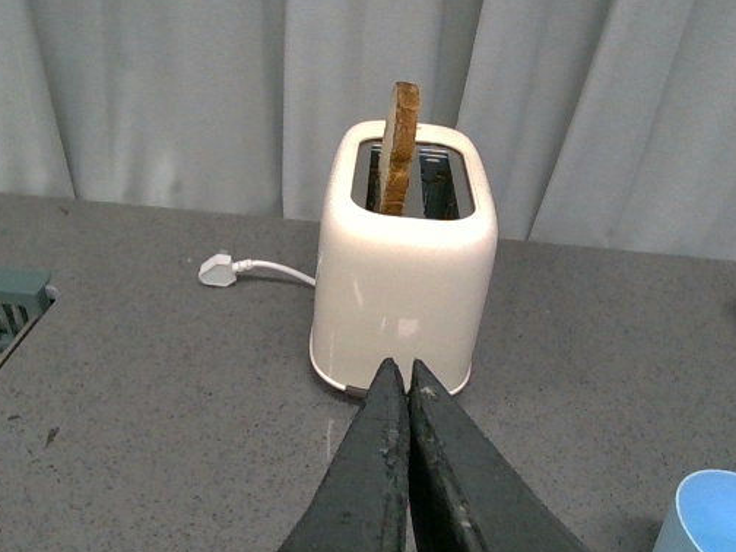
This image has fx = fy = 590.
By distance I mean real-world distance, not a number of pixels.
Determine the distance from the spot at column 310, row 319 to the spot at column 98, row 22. Estimated: 40.2 centimetres.
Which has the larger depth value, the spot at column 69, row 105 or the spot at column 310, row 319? The spot at column 69, row 105 is further away.
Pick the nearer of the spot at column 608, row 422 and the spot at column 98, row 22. The spot at column 608, row 422 is in front.
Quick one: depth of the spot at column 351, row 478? About 7.0 centimetres from the camera.
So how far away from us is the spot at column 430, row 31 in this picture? Estimated at 60.1 centimetres.
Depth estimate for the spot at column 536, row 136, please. Depth: 65.9 centimetres.
